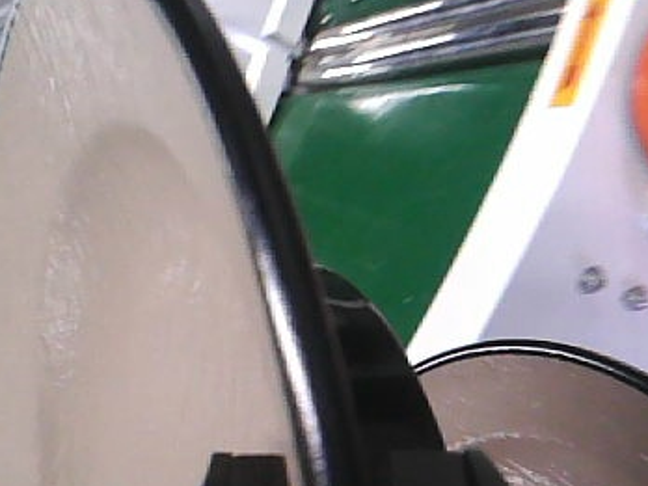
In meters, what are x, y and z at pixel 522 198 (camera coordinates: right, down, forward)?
(0.141, -0.032, 0.653)

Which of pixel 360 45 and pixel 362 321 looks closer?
pixel 362 321

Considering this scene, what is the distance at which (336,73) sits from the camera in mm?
1032

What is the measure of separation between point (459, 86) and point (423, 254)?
169mm

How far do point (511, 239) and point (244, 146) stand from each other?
548 millimetres

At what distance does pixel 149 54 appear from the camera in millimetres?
149

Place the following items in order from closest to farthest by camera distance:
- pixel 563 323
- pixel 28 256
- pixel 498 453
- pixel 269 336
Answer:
pixel 269 336
pixel 28 256
pixel 498 453
pixel 563 323

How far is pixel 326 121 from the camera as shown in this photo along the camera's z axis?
3.356 ft

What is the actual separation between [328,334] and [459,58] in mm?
789

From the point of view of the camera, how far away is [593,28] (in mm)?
674

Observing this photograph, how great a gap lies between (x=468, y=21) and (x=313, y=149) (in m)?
0.23

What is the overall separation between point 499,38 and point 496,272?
0.915 ft

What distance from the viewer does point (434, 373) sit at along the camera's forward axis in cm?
30.9

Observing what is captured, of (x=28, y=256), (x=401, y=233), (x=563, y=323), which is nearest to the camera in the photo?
(x=28, y=256)

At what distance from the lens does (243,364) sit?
0.17m

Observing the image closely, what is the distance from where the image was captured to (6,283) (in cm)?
24.5

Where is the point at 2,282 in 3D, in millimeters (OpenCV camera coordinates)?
(-85, 10, 246)

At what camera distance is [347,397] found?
0.332 feet

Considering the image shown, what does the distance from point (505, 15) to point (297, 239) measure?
76.4 centimetres

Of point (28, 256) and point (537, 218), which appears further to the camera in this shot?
point (537, 218)

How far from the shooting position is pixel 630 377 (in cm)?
28.8

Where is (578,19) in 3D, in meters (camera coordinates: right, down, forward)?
(0.191, -0.168, 0.696)

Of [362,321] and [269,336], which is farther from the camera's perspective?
[362,321]
